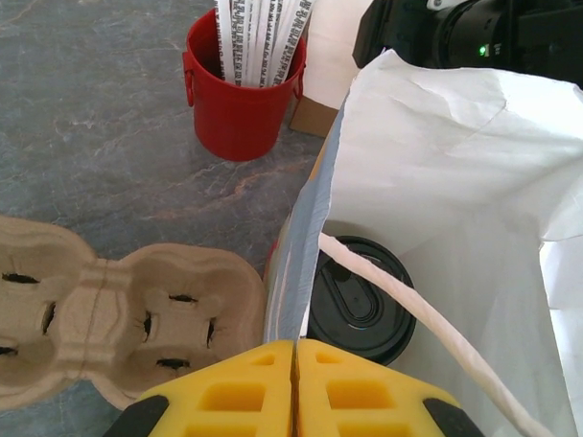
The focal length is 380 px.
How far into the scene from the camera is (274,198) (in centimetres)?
39.1

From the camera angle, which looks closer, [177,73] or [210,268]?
[210,268]

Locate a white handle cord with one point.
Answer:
(419, 314)

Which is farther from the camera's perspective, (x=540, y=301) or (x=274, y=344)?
(x=540, y=301)

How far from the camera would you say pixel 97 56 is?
15.96 inches

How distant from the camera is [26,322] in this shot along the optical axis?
0.240m

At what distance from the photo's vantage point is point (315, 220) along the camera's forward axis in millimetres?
106

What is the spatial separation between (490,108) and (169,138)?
319mm

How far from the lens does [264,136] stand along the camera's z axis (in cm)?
37.0

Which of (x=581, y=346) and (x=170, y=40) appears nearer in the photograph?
(x=581, y=346)

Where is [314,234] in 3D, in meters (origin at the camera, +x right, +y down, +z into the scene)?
(0.006, 0.004, 0.105)

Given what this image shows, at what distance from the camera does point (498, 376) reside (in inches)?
7.69

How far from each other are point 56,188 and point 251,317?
9.08 inches

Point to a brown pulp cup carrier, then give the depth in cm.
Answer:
(104, 318), 22.7 cm

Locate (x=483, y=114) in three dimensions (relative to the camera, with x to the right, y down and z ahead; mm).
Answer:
(77, -42, 150)

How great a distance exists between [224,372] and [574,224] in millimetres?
173

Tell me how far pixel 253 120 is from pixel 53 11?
282 millimetres

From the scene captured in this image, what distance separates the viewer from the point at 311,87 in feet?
1.284

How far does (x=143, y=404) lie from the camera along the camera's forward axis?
0.062 meters
